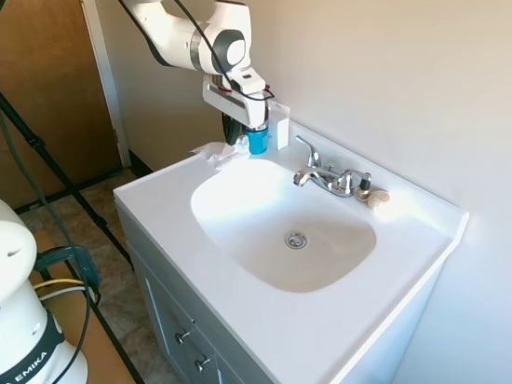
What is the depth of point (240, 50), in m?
0.73
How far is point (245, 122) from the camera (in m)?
0.83
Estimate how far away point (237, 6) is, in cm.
72.8
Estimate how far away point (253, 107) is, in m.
0.80
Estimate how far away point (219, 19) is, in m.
0.70
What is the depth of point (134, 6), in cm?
58.0
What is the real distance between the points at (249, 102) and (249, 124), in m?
0.06
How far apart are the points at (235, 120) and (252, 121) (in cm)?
8.1
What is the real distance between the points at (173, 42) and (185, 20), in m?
0.05
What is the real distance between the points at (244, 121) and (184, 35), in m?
0.23
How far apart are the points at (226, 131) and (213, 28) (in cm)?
29.2
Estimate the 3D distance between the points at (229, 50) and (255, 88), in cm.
11.6
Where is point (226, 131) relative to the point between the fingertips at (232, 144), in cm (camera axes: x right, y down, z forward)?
-1.1, -3.2, -2.3
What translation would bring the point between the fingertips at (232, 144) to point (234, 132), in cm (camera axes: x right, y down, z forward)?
1.0, -2.8, -3.6
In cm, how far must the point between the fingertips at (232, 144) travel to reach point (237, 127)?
6.0
